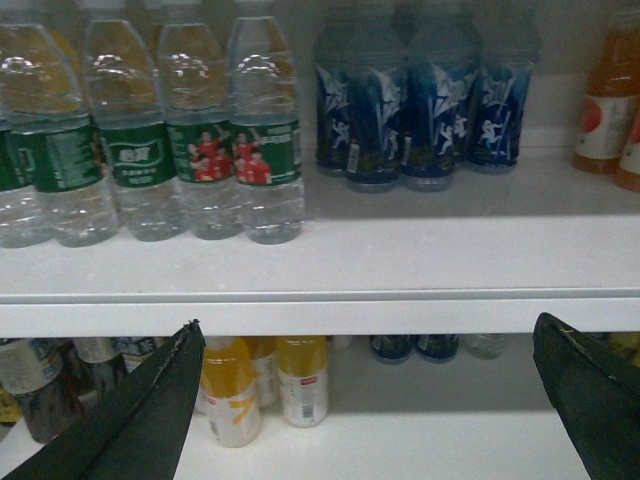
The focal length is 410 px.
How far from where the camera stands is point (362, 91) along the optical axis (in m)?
0.459

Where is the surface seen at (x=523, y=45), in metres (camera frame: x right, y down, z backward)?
(0.237, -0.251, -0.486)

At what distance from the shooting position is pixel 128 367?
51.3cm

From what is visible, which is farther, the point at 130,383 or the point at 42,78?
the point at 42,78

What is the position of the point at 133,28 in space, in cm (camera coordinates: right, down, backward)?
(-16.5, -19.0, -33.9)

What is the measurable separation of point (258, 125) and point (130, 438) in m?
0.308

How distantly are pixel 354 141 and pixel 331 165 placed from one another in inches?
2.93

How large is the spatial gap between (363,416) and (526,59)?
0.517 m

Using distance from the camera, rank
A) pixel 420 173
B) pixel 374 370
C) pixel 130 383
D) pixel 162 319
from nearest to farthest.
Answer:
pixel 130 383
pixel 162 319
pixel 420 173
pixel 374 370

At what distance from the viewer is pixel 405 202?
1.608 feet

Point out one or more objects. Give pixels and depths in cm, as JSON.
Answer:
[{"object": "white shelf", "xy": [400, 260], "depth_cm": 37.3}]

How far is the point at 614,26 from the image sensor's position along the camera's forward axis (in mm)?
481

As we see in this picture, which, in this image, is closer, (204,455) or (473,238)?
(473,238)

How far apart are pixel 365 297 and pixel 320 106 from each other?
0.312 meters

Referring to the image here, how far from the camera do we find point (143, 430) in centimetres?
7.2

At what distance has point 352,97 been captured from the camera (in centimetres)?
47.0

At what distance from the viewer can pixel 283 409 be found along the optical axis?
56.1cm

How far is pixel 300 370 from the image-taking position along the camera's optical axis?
1.661 feet
